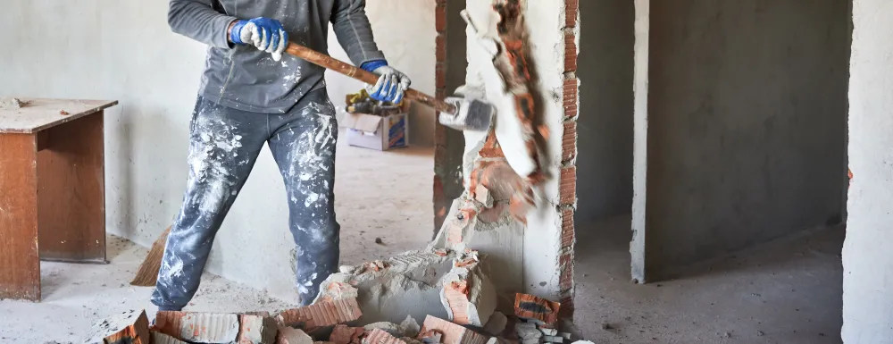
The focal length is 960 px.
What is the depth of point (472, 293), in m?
3.139
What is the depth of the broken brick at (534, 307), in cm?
336.3
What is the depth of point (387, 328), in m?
2.934
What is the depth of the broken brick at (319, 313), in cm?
292.0
